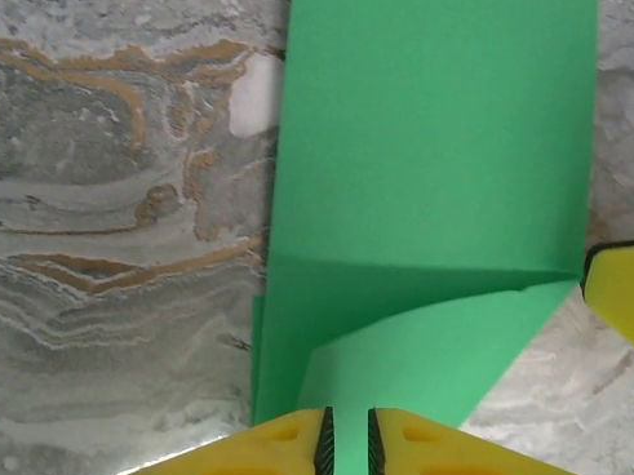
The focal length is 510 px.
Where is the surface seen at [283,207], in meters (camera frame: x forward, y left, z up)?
(0.116, 0.007, 0.007)

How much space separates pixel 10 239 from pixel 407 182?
3.41 inches

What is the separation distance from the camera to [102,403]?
0.10m

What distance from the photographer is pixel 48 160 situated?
9.7 cm

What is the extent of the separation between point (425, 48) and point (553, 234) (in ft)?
0.22

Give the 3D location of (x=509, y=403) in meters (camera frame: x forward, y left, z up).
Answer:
(0.150, -0.059, -0.051)

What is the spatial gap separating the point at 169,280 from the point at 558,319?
4.69 inches

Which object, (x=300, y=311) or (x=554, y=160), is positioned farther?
(x=554, y=160)

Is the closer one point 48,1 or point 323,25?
point 48,1

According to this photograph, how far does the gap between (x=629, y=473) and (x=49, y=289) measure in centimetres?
19.9

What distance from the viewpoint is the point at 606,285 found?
0.12 meters

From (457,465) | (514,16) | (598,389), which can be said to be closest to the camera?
(457,465)

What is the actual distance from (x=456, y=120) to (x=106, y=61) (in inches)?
3.30

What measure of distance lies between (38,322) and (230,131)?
0.05 meters

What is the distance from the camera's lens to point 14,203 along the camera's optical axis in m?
0.10

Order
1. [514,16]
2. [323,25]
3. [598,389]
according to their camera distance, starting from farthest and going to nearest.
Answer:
[598,389], [514,16], [323,25]

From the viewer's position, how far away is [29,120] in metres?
0.10

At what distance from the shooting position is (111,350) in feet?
0.34

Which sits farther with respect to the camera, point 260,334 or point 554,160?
point 554,160

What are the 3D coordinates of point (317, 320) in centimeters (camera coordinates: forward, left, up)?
(12.0, 0.0, -2.0)

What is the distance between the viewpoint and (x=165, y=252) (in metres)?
0.11

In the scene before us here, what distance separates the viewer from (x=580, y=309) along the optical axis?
160 mm

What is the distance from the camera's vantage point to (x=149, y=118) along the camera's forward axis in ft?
0.34
